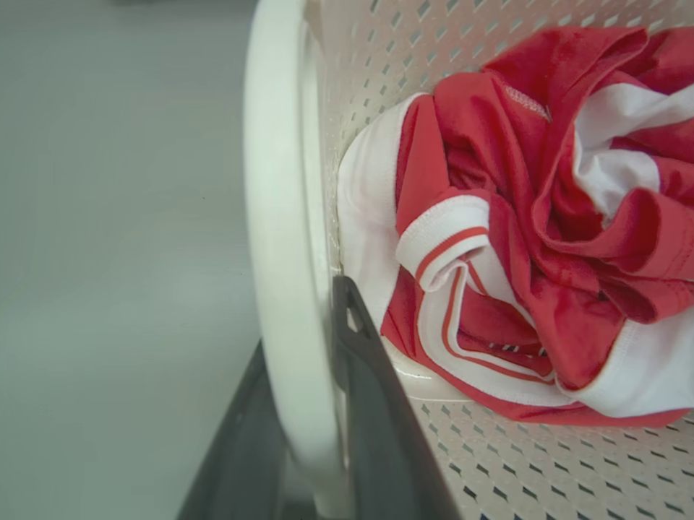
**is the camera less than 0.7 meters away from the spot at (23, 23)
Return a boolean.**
true

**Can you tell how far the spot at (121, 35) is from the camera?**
approx. 0.359 meters

